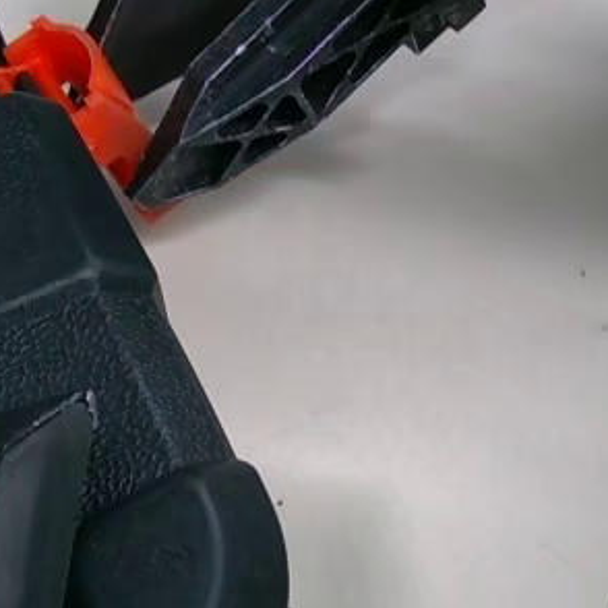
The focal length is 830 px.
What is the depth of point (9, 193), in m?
0.12
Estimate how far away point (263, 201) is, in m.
0.18
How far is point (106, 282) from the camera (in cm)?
11.4
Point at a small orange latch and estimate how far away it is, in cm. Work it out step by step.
Pixel: (58, 56)
Edges: (13, 43), (148, 142)
Size in pixels = √((148 − 13)² + (142 − 43)²) = 167 px
Actual size ≈ 3.1 cm
Distance = focal length × actual size / size in pixels = 830 × 3.1 / 167 = 15.4 cm
